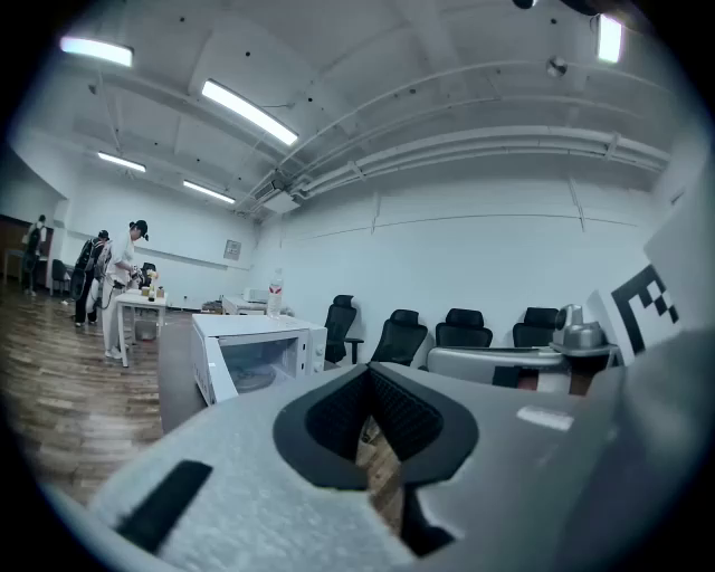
nearer to lens (the microwave @ (251, 352) / point (465, 323)): The microwave @ (251, 352).
more distant of the plate @ (254, 377) / point (258, 236): Point (258, 236).
point (288, 310) camera range: 3.11 m.
point (399, 142) camera depth: 2.13 m.
